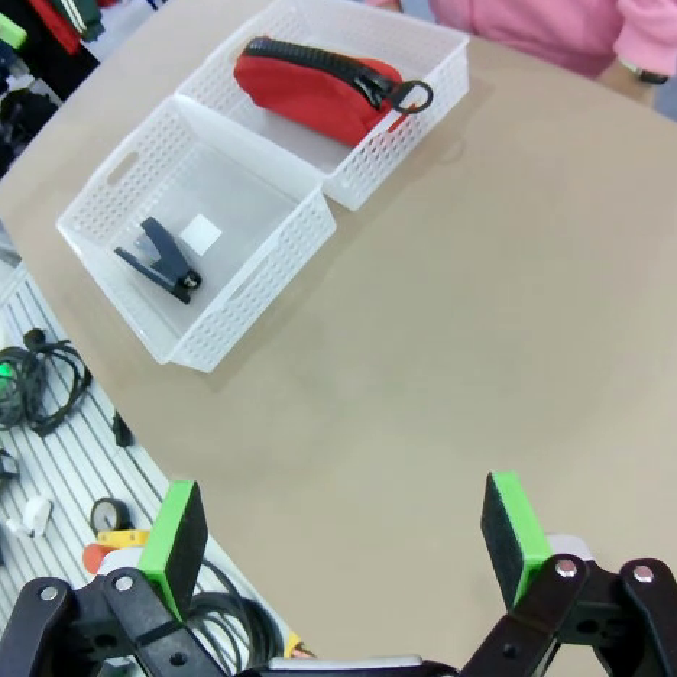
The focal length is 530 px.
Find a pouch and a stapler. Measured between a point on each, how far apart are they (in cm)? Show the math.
Pouch: at (317, 86), depth: about 47.9 cm
Stapler: at (158, 264), depth: about 54.1 cm
Gap in the image plane: about 24.2 cm
Depth gap = 54.1 - 47.9 = 6.2 cm
Total distance = sqrt(gap in the image plane^2 + depth gap^2) = sqrt(24.2^2 + 6.2^2) = 25.0 cm
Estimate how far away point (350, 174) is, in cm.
45.5
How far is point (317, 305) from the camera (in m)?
0.49
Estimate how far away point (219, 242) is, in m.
0.56
